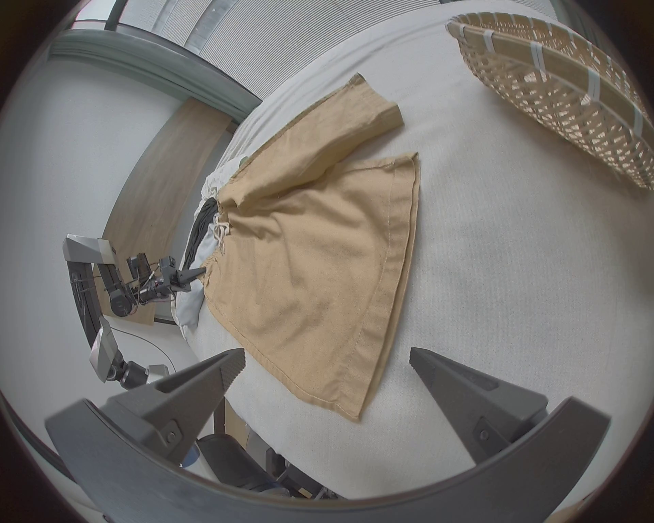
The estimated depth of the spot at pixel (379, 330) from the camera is 12.1 centimeters.
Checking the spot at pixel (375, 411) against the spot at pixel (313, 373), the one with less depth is the spot at pixel (375, 411).
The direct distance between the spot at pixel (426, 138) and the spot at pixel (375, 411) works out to 23.5 centimeters.
